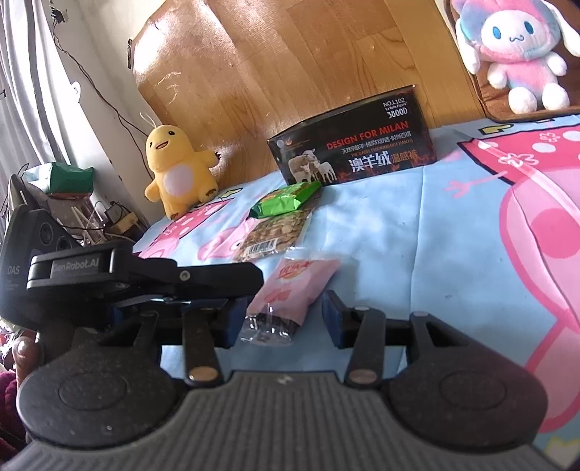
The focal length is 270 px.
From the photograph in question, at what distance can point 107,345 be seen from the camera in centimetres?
6.4

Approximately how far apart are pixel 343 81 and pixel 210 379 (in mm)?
533

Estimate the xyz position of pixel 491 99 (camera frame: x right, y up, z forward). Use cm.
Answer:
(35.5, 23.0, 31.8)

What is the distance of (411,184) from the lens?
0.789ft

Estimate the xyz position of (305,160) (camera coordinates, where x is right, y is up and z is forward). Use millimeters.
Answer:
(27, 93, 334)

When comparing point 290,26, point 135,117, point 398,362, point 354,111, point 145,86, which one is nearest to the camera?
point 398,362

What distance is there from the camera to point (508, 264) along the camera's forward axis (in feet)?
0.374

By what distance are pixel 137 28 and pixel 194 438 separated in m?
0.876

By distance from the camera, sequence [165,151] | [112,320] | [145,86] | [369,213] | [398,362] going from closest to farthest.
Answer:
[398,362] → [112,320] → [369,213] → [165,151] → [145,86]

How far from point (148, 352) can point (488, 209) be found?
0.215m

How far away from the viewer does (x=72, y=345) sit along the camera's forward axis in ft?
0.390

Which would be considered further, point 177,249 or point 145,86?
point 145,86

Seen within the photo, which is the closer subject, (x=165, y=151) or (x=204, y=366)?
(x=204, y=366)

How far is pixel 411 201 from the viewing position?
0.218 m

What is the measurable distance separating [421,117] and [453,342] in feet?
0.823

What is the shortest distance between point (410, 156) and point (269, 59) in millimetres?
389

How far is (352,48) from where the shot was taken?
403 mm

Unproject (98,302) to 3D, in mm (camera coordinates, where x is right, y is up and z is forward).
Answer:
(-104, -39, 123)

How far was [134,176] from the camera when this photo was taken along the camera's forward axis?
0.766 meters

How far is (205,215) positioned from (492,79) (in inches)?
22.19

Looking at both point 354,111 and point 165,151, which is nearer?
point 354,111

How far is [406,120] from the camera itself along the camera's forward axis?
0.246 metres

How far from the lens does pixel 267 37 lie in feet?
1.467
